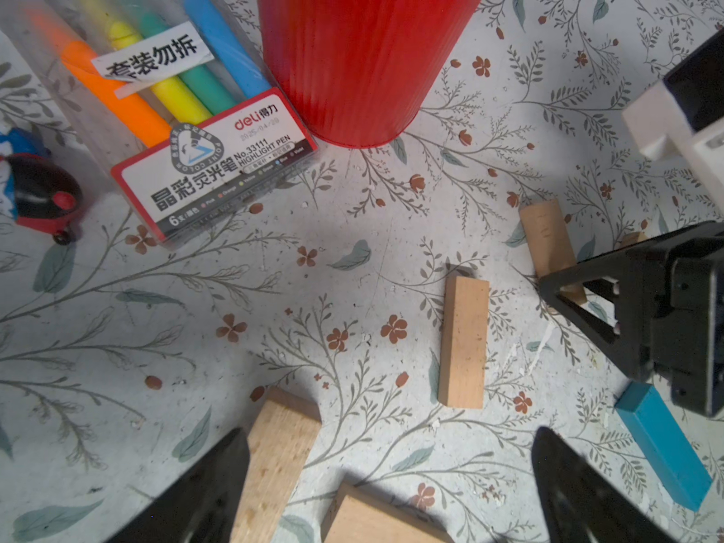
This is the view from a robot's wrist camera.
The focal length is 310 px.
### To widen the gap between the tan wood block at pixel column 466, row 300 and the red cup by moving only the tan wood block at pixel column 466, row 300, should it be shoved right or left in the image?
Right

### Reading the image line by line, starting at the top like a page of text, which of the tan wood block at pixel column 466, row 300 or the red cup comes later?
The tan wood block

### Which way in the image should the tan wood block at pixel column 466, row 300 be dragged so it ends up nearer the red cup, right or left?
Left

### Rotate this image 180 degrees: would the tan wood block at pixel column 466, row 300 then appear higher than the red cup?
Yes

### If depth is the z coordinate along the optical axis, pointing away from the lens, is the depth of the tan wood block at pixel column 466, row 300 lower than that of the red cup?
No

